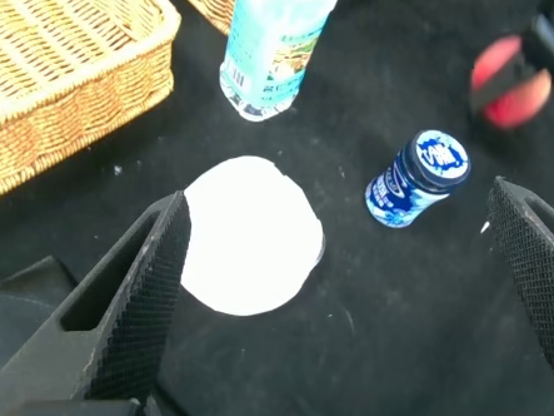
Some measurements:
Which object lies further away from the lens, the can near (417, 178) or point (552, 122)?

point (552, 122)

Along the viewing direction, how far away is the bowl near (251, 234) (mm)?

273

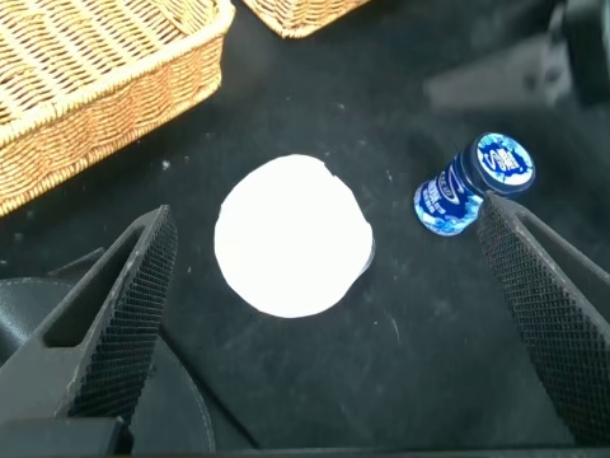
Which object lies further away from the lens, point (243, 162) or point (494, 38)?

point (494, 38)

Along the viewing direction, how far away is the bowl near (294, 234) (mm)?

268

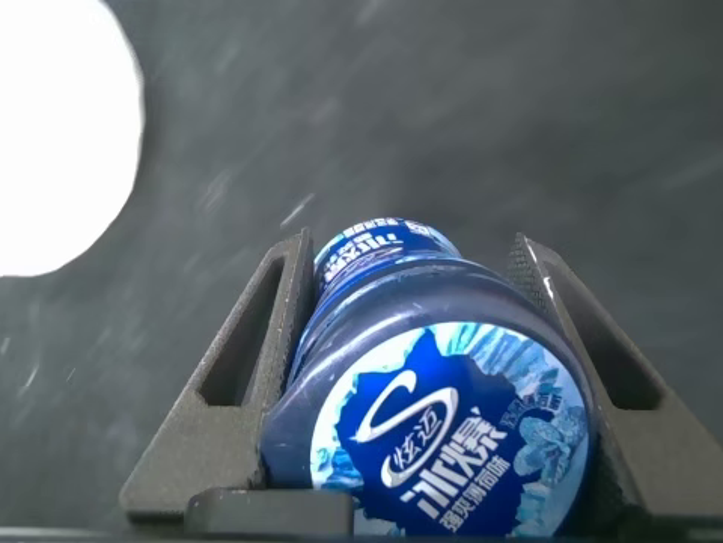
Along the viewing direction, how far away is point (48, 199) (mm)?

173

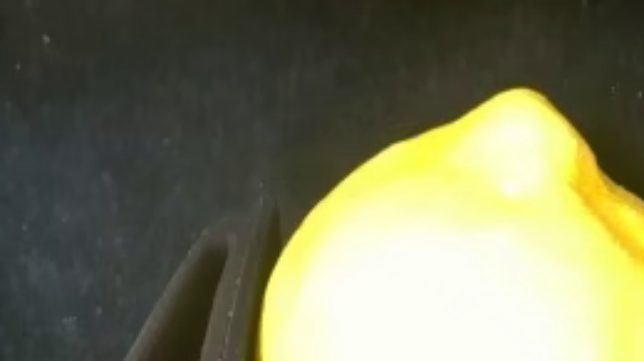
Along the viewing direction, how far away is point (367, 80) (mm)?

127

